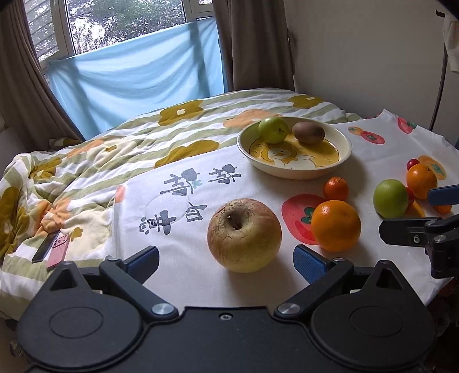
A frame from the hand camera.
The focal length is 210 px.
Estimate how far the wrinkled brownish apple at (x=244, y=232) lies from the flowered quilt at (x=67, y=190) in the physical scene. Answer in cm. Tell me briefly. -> Straight line: 92.9 centimeters.
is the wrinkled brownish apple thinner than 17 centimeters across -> Yep.
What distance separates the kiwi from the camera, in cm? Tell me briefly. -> The depth is 35.7 centimeters.
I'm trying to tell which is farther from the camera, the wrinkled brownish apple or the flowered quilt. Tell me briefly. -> The flowered quilt sits farther back.
